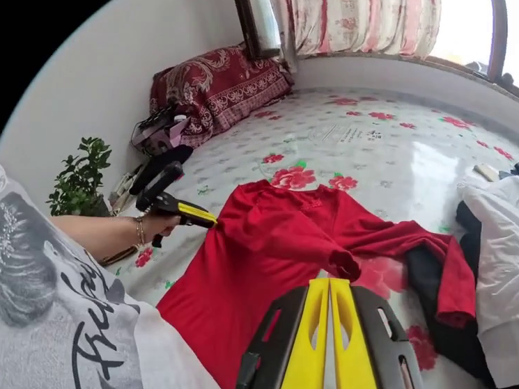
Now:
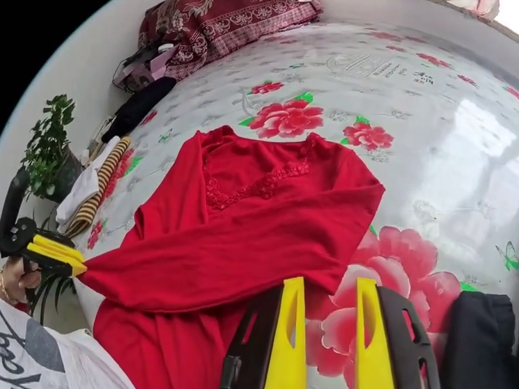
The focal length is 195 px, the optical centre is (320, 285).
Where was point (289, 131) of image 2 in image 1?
[297, 186]
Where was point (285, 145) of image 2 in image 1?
[297, 193]
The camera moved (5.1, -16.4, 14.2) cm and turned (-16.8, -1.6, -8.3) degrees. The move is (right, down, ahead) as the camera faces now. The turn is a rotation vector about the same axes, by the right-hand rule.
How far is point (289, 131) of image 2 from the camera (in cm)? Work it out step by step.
In image 1: (297, 186)
Lens distortion: too large to triangulate
Depth ≈ 26.2 cm
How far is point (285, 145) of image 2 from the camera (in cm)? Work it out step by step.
In image 1: (297, 193)
Lens distortion: too large to triangulate
Depth ≈ 25.0 cm
